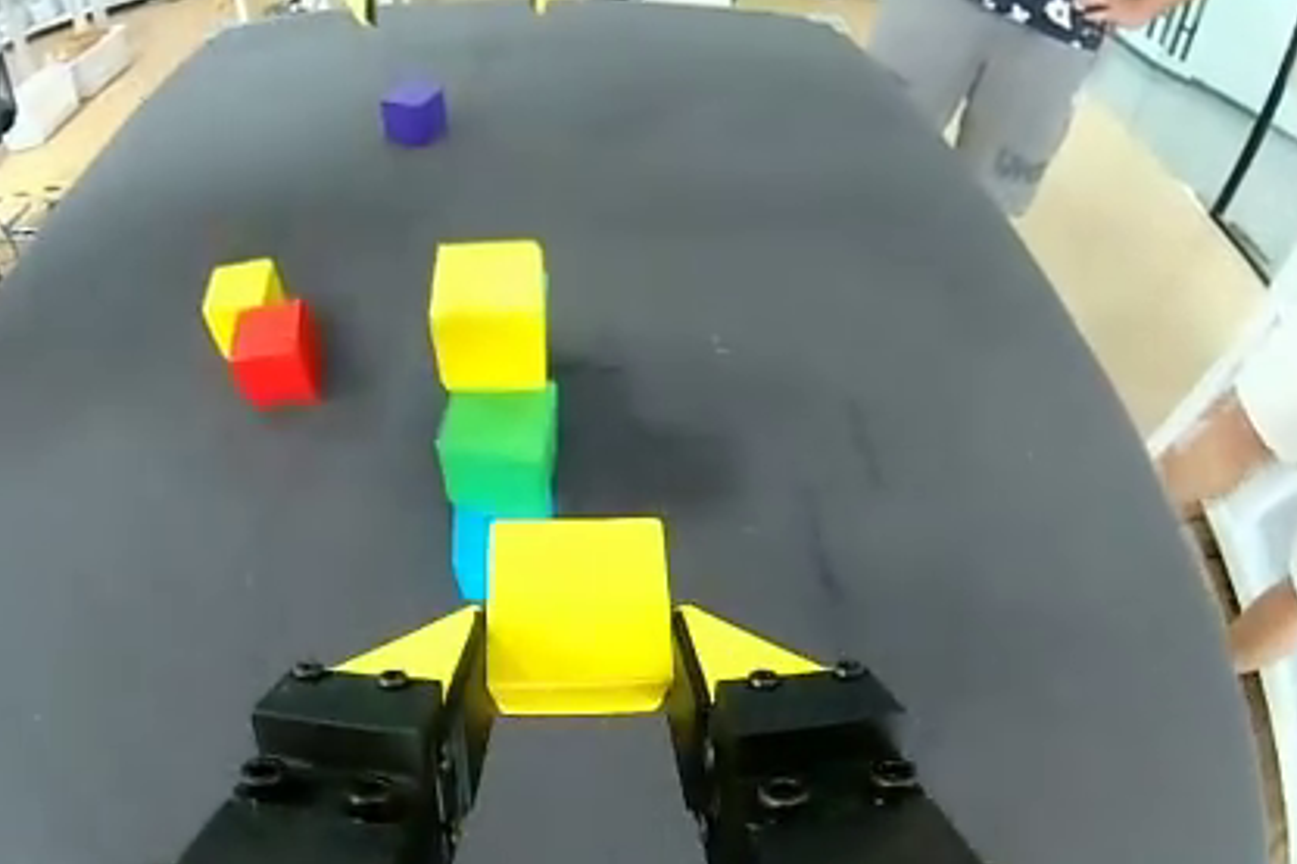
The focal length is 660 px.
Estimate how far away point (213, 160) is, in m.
0.378
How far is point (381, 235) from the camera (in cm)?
32.9
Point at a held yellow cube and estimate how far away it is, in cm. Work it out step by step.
Location: (578, 609)
Endpoints: (487, 617), (671, 617)
Size in the image = 671 - 487 = 184 px
True size ≈ 3.0 cm
Depth = focal length * true size / size in the image = 660 * 3.0 / 184 = 10.8 cm
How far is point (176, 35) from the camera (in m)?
2.502
